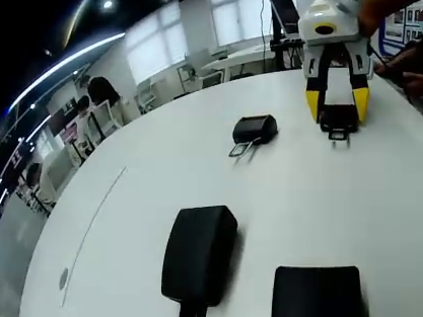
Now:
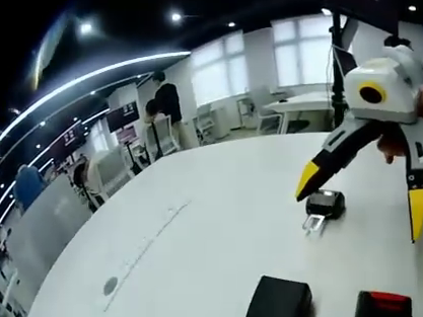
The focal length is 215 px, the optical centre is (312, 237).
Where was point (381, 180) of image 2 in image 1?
hidden
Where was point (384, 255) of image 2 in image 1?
[322, 168]
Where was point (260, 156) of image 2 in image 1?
[193, 107]
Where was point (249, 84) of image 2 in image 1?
[187, 50]
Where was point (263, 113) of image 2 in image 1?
[203, 74]
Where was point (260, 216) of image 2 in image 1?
[188, 158]
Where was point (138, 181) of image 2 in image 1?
[82, 169]
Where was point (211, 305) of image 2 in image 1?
[142, 259]
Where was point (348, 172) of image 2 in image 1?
[282, 101]
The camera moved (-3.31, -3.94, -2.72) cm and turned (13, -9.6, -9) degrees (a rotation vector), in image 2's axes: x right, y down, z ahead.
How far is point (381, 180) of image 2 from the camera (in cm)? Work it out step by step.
Same point in image 1: hidden, so can't triangulate
Depth by eye: about 38.2 cm
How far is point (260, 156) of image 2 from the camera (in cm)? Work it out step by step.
Same point in image 1: (193, 107)
Lens distortion: too large to triangulate
Depth by eye: about 53.6 cm
